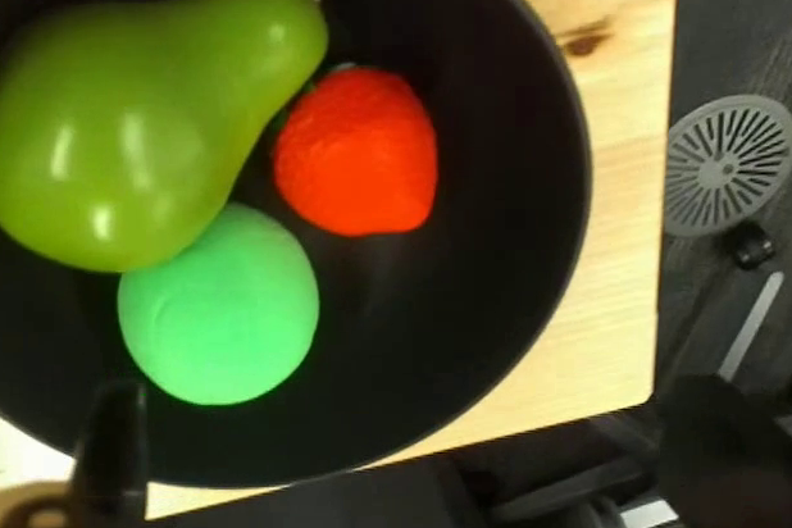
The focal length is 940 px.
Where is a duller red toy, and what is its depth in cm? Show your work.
Location: (358, 160)
Edge pixels: (355, 67), (355, 236)
Apparent size = 236 - 67 = 169 px
Actual size ≈ 4.4 cm
Depth = focal length × actual size / apparent size = 940 × 4.4 / 169 = 24.5 cm
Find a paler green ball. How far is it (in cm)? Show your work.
Location: (219, 313)
Edge pixels: (139, 369), (309, 259)
Apparent size = √((309 - 139)² + (369 - 259)²) = 202 px
Actual size ≈ 5.8 cm
Depth = focal length × actual size / apparent size = 940 × 5.8 / 202 = 27.0 cm
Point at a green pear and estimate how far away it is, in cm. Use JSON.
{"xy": [114, 127], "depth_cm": 21.4}
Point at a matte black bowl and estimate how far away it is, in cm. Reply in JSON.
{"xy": [474, 321], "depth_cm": 28.1}
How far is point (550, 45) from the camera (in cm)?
20.3
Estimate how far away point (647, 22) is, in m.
0.271
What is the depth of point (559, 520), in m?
1.584
